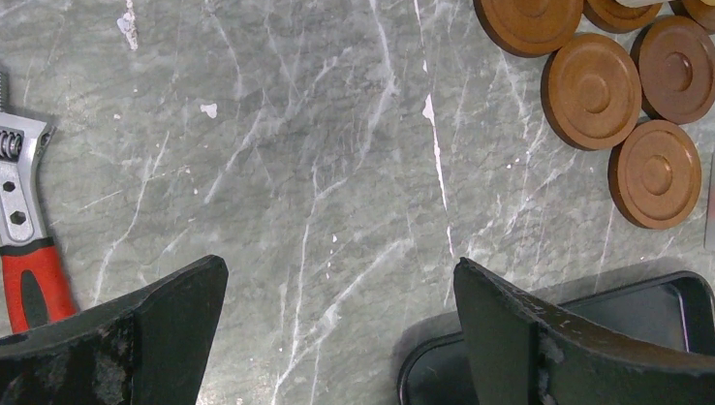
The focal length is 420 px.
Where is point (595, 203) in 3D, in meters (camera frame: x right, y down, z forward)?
(0.232, 0.002, 0.407)

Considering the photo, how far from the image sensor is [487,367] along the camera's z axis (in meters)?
0.113

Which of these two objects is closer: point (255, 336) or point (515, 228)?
point (255, 336)

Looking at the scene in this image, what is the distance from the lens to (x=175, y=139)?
306mm

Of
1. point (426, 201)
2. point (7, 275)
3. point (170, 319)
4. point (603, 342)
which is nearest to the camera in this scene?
point (603, 342)

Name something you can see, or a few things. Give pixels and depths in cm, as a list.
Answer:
- red-handled wrench [13, 202]: 26.8 cm

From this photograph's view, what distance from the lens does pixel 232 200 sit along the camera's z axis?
12.42 inches

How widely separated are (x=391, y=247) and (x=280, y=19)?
0.663 feet

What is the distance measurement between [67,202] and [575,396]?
32.3 centimetres

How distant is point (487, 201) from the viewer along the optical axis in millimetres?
375

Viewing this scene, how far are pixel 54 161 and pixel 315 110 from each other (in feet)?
0.615

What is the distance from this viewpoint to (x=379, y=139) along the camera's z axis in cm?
34.9

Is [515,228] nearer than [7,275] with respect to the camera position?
No

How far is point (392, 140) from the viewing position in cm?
35.2

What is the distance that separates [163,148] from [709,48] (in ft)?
1.768

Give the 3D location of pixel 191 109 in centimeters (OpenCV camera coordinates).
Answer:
(-12.3, -6.8, 31.0)

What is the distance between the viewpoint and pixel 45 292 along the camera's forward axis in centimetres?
26.7

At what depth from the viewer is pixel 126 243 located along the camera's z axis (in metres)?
0.295
